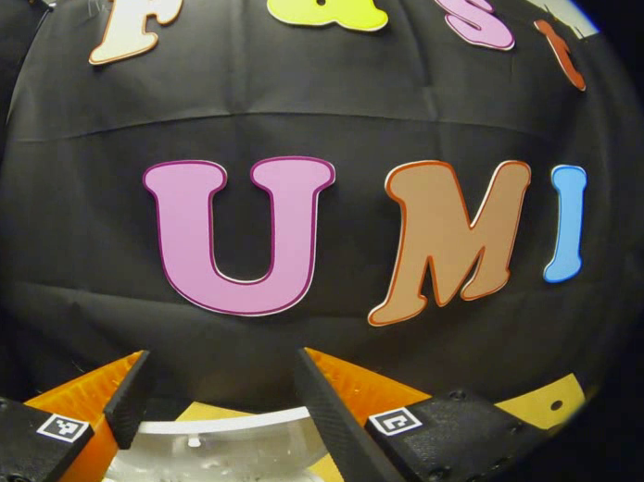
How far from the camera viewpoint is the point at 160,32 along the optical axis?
0.361 metres

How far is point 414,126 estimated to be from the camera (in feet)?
1.422

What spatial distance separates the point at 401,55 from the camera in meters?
0.416

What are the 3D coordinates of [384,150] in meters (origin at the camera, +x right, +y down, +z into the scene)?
(0.105, -0.153, 0.434)

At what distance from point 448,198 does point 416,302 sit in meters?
0.200

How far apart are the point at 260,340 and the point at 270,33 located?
2.034 ft

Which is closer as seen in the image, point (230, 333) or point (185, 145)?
point (185, 145)

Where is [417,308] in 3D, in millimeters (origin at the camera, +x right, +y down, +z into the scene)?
(178, 135, 497)

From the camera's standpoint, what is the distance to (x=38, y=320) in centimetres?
40.3

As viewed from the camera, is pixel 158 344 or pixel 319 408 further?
pixel 158 344

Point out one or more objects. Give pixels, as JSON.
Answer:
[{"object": "smooth raised lid", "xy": [220, 439]}]

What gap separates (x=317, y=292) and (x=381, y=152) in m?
0.270

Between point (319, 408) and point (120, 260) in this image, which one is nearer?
point (319, 408)

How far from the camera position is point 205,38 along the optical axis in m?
0.376

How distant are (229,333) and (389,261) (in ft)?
1.002

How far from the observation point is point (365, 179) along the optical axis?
439mm

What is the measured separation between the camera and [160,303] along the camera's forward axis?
45.4 centimetres

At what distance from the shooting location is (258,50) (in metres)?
0.392
